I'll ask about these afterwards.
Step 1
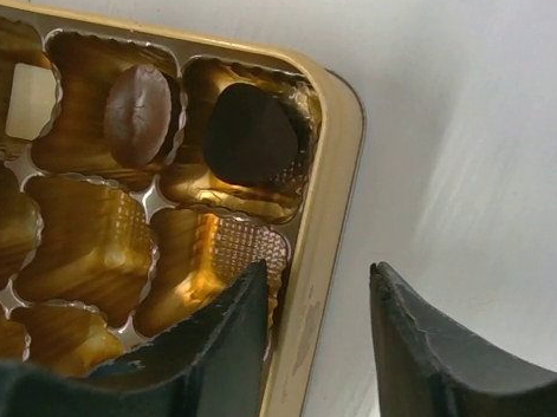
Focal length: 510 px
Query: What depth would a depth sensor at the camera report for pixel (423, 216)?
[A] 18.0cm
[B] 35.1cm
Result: [A] 18.0cm
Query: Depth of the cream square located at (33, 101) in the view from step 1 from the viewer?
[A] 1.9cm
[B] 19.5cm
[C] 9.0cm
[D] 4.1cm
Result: [B] 19.5cm
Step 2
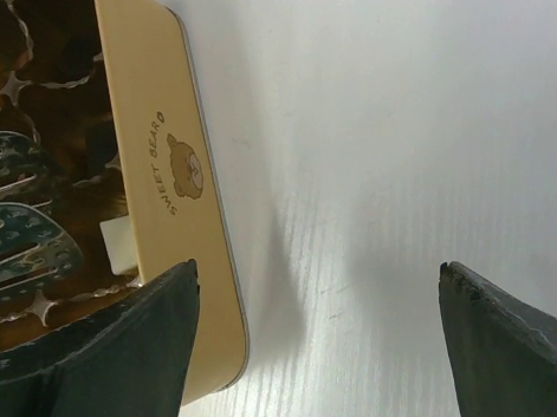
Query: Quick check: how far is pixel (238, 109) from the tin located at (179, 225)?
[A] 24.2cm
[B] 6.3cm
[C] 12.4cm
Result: [B] 6.3cm
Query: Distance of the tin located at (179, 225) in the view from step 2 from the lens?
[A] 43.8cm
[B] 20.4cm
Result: [B] 20.4cm
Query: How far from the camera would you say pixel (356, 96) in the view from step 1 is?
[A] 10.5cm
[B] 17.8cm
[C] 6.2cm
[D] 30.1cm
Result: [B] 17.8cm
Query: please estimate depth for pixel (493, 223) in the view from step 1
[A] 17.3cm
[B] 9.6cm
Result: [A] 17.3cm
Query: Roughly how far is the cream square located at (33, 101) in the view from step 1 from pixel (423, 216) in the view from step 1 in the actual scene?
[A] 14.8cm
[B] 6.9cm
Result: [A] 14.8cm
